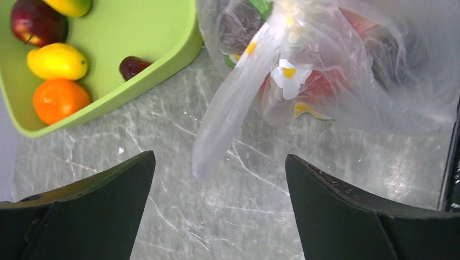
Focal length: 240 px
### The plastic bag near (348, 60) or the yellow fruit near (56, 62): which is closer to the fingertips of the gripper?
The plastic bag.

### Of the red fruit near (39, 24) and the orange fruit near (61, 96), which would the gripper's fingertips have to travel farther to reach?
The red fruit.

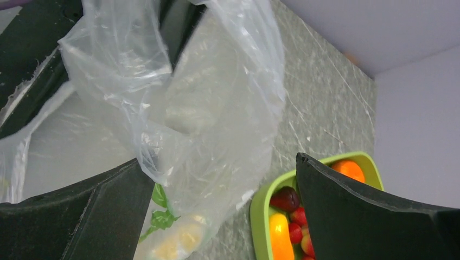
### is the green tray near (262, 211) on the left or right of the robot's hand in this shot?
Right.

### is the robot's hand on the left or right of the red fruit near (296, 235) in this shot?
Left.

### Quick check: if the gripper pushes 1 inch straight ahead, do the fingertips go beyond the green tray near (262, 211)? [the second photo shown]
No.

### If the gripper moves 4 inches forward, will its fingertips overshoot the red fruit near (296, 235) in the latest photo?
Yes.

